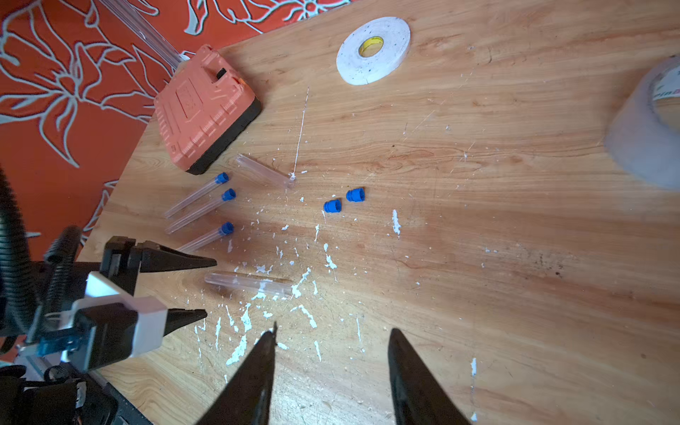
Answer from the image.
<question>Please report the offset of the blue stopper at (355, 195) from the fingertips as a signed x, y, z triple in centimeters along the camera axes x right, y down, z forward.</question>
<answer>(2.8, -6.4, 20.1)</answer>
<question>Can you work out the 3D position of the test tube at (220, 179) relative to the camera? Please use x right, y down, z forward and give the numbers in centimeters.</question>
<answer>(-19.9, -4.6, 42.3)</answer>
